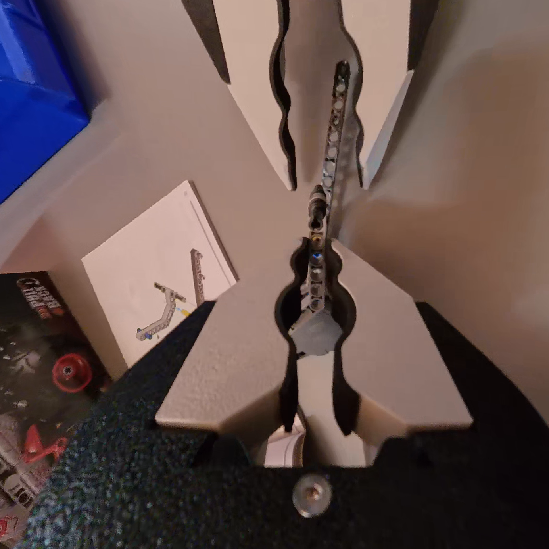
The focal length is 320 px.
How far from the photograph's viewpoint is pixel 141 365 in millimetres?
81

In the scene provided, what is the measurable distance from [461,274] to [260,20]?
15.8 cm

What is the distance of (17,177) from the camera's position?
1.035 ft

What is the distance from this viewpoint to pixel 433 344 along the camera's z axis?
0.077 m

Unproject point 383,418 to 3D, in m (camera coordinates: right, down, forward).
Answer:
(0.023, 0.030, 0.063)

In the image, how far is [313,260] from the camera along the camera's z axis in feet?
0.474

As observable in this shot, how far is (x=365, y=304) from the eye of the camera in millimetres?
92

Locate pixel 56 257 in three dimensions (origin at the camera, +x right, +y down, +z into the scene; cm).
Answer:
(-18.8, -1.4, 31.5)

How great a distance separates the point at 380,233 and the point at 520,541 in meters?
0.167

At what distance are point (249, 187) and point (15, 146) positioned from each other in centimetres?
19.2

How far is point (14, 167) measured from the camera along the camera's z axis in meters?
0.301

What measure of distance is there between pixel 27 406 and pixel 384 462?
0.880ft

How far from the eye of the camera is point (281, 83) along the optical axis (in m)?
0.152

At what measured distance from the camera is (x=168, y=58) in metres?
0.249

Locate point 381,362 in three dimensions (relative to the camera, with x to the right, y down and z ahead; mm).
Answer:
(27, 21, 74)

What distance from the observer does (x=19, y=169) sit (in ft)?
1.004
